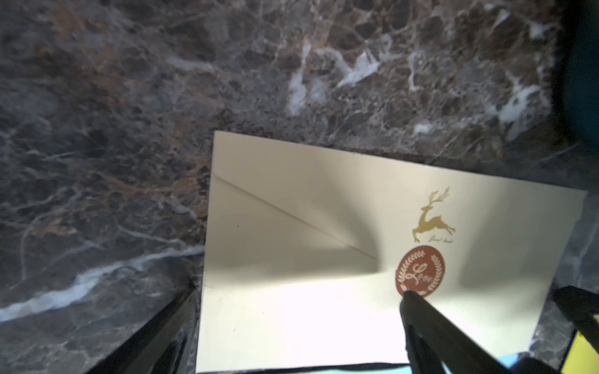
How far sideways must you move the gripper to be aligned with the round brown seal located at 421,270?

Around 6.9 cm to the right.

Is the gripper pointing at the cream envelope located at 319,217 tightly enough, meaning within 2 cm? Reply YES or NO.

NO

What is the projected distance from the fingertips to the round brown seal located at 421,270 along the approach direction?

1.9 cm.

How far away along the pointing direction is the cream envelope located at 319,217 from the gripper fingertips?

1.7 cm more.

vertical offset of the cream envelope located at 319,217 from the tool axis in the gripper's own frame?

It's 3.0 cm up in the gripper's frame.

